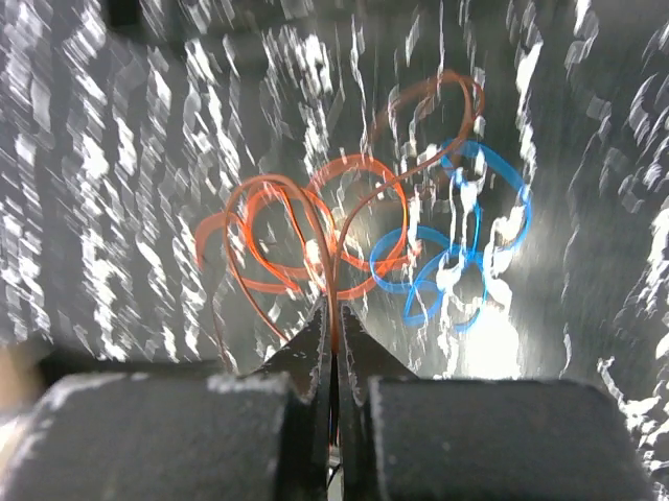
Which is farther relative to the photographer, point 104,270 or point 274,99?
point 104,270

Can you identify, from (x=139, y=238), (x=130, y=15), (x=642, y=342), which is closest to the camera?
(x=642, y=342)

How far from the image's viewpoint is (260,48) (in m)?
0.399

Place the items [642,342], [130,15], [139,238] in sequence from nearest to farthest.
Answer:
[642,342] < [130,15] < [139,238]

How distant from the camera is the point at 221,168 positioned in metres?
0.432

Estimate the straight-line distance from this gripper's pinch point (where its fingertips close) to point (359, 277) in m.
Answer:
0.247

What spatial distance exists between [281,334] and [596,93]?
0.354 meters

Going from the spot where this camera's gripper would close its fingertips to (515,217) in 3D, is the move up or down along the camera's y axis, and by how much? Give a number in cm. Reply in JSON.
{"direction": "up", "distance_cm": 5.1}

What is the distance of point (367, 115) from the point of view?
0.372 meters

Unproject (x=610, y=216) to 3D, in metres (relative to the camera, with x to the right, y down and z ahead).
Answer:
(0.213, -0.030, 0.318)

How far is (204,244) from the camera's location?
1.482ft

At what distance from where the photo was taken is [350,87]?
37.4 centimetres

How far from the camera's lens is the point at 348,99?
376 mm

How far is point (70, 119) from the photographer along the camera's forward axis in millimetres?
495

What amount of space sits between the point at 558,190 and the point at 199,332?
1.293ft

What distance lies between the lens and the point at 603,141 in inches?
12.31

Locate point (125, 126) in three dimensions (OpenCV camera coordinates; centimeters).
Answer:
(-24.5, -14.8, 46.7)

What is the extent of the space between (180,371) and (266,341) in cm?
12.9

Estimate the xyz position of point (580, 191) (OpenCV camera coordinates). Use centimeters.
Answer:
(19.2, -5.0, 32.3)

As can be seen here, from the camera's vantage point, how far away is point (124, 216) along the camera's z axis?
48.6 cm

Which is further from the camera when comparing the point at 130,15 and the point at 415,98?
the point at 130,15

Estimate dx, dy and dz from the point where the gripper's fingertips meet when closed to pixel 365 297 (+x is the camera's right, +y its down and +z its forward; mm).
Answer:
(28, 22, 247)

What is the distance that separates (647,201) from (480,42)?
181mm

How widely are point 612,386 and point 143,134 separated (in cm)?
52.5

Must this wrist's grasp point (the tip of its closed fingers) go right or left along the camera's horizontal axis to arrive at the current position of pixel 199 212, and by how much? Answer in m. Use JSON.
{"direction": "left", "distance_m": 0.151}

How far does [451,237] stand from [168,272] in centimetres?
32.0

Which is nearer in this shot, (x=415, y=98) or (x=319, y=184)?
(x=415, y=98)
